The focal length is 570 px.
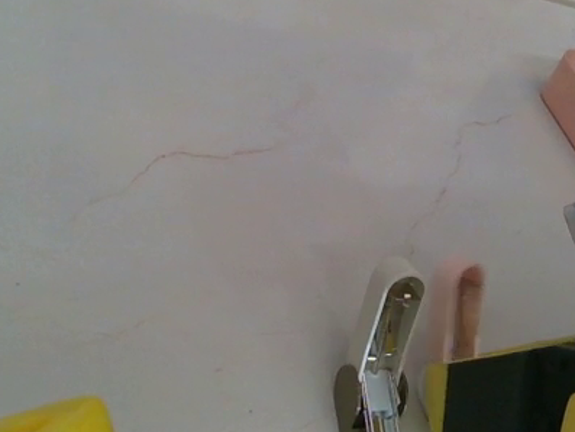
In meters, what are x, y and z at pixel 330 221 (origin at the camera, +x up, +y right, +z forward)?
(-0.003, 0.026, 0.340)

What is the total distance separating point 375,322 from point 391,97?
23.6 cm

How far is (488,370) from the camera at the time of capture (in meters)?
0.220

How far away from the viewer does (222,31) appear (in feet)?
1.365

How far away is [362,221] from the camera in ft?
1.142

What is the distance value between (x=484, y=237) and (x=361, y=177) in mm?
93

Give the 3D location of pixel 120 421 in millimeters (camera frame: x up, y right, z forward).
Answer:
(-84, -68, 240)

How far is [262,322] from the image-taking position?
0.941 ft

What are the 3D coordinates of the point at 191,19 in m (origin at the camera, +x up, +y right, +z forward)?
(0.141, -0.068, 0.413)

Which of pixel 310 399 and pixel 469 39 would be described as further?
pixel 469 39

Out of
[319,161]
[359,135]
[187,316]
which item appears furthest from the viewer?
[359,135]

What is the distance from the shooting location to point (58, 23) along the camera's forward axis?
1.205ft

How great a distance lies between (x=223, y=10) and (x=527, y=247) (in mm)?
281

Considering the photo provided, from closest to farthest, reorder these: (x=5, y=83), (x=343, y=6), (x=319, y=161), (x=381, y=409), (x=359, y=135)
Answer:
(x=381, y=409) → (x=5, y=83) → (x=319, y=161) → (x=359, y=135) → (x=343, y=6)

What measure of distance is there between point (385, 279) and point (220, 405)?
0.093 meters

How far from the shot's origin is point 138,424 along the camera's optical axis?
9.48 inches

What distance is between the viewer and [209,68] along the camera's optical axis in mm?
387

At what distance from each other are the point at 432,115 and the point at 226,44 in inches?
6.48

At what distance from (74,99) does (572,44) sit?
52.6 centimetres

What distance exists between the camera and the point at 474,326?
314mm

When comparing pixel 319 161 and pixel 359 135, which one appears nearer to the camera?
pixel 319 161

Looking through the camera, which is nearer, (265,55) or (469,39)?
(265,55)

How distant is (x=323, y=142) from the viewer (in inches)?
14.94
